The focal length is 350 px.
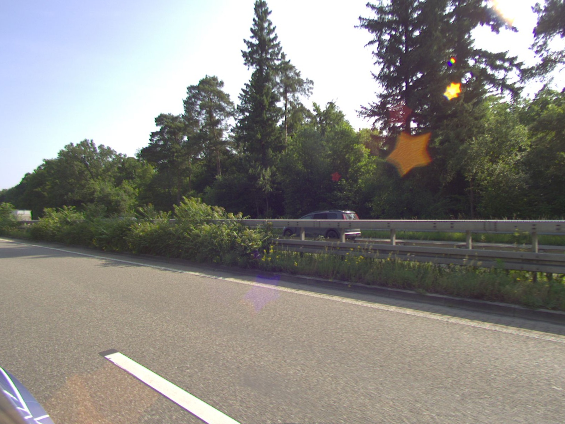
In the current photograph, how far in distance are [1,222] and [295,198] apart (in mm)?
30132

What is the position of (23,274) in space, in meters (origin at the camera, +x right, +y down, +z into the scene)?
(-7.09, 1.65, 9.89)

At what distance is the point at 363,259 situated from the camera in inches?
311

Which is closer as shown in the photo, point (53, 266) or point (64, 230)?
point (53, 266)

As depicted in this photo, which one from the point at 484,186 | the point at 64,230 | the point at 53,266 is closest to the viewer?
the point at 53,266

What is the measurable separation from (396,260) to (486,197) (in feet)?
85.5

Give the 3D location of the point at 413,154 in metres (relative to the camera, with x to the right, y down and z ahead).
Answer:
(11.96, -5.12, 31.70)

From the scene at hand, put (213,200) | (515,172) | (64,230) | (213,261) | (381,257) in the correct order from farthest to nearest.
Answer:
1. (213,200)
2. (515,172)
3. (64,230)
4. (213,261)
5. (381,257)

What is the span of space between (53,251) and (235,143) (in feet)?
112

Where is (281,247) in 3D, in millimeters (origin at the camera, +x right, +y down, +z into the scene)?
(-30, 941, 9549)

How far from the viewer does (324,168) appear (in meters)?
40.7

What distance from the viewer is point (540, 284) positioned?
5.85 metres

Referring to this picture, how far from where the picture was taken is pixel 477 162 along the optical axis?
26948 millimetres

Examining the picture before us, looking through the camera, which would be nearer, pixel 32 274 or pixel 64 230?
pixel 32 274

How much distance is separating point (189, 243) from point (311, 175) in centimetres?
2895

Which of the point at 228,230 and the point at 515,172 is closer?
the point at 228,230

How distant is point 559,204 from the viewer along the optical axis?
98.2 feet

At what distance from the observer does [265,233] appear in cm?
1013

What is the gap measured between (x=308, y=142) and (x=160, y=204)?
39675mm

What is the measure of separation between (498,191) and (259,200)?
2959 cm

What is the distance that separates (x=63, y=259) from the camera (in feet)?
44.9

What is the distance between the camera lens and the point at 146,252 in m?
13.4

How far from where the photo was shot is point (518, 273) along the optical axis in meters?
5.85
